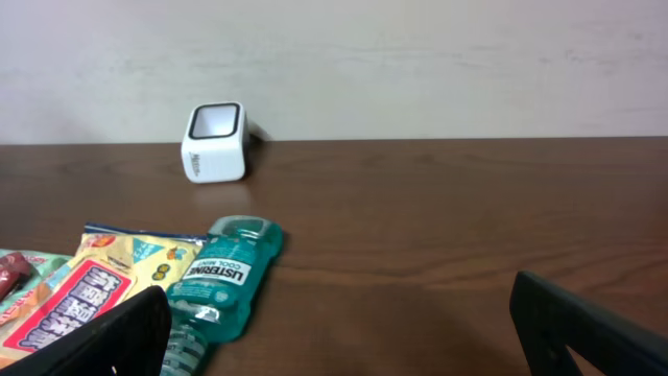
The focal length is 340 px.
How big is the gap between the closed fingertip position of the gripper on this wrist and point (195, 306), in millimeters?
199

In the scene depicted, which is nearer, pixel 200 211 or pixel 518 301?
pixel 518 301

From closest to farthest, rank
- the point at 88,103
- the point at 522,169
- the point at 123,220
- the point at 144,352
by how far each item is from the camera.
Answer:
the point at 144,352, the point at 123,220, the point at 522,169, the point at 88,103

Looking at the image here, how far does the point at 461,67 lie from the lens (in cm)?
52.6

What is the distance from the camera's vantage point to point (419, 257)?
0.346 metres

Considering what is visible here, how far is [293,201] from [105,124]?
45.0 cm

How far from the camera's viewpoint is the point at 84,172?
0.553 m

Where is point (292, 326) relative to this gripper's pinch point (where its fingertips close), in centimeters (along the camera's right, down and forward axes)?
(-3.2, 8.3, 19.0)

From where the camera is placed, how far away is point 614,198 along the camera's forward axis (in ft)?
1.361

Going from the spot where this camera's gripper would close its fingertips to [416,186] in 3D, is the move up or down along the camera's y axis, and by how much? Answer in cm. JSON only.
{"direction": "up", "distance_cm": 3.5}

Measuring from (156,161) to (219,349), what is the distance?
0.408 metres

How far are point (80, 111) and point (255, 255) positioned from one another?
554mm

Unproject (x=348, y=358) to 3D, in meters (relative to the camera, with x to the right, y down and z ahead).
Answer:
(0.013, 0.131, 0.257)

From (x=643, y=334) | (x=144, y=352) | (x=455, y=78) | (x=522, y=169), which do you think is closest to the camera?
(x=643, y=334)

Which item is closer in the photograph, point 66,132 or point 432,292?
point 432,292

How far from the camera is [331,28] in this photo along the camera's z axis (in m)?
0.517

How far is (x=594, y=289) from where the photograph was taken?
0.299 metres

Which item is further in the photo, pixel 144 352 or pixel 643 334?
pixel 144 352

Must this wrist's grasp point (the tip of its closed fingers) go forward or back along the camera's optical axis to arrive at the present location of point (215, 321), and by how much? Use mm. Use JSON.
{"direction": "forward", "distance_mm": 161}

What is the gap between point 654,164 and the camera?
48.3 cm

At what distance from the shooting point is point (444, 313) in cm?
28.7

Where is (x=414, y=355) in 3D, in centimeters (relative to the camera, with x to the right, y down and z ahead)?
(6.4, 12.8, 25.6)

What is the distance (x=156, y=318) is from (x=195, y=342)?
0.183 meters

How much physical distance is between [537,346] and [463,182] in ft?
1.330

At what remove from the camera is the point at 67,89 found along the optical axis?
2.015 ft

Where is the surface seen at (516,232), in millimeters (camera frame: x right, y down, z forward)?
(205, 51, 372)

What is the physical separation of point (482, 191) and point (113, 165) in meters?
0.584
